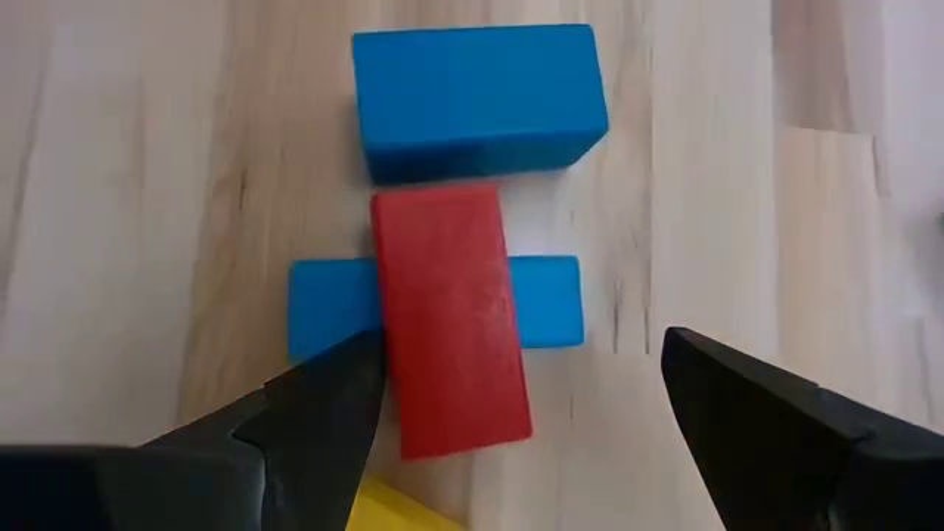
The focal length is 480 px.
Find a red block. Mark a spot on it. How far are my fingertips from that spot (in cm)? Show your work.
Where the fingertips would meet: at (525, 350), depth ~ 10.9 cm
Red block: at (447, 319), depth ~ 10.6 cm
Ahead = object depth - fingertip depth = 10.6 - 10.9 = -0.3 cm
Right of the fingertips ~ -1.7 cm
Down from the fingertips ~ -0.7 cm
Straight-line distance = sqrt(ahead**2 + right**2 + down**2) = sqrt((-0.3)**2 + (-1.7)**2 + (-0.7)**2) = 1.9 cm
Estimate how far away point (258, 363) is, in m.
0.13
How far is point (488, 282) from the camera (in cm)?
10.8
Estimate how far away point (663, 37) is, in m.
0.16
